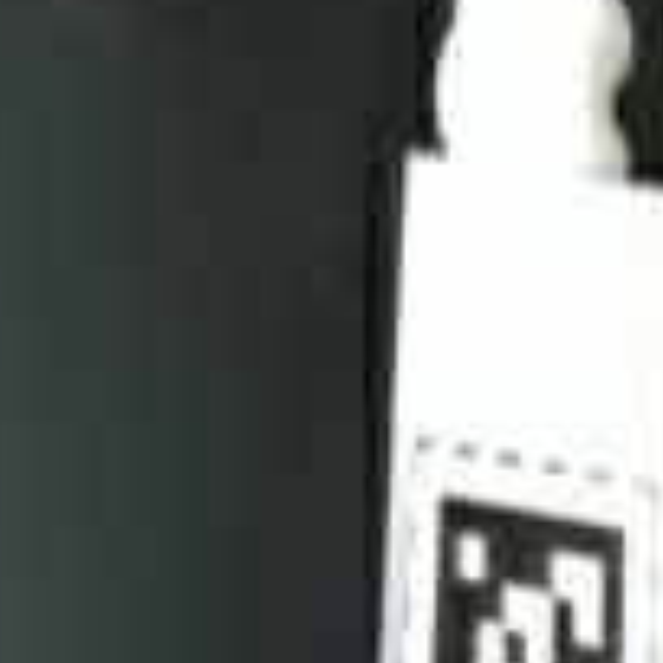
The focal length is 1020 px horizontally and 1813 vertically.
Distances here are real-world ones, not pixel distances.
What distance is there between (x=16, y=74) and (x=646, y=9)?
9.3 cm

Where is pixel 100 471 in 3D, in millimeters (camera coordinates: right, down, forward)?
(-32, 11, 142)

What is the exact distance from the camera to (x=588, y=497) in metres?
0.109

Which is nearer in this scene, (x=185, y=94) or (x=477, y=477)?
(x=477, y=477)

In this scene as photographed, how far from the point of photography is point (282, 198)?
149mm

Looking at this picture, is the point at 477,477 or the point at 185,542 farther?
the point at 185,542

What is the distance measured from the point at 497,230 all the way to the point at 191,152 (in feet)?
0.175

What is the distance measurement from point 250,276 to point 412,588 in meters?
0.048

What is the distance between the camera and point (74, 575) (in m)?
0.139

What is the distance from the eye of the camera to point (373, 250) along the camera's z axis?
14.7 cm

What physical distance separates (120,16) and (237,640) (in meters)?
0.056

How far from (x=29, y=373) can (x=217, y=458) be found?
2.8 centimetres

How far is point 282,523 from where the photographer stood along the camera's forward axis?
140mm

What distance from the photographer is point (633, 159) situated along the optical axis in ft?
0.489

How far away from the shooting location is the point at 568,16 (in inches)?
4.88

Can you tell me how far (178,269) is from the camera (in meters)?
0.147

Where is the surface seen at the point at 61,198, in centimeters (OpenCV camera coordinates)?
(-3.9, -1.1, 15.0)

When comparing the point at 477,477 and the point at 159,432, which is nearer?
the point at 477,477

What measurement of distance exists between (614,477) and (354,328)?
1.80 inches

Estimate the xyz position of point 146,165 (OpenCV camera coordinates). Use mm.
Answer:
(-27, -14, 150)

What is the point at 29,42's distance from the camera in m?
0.154
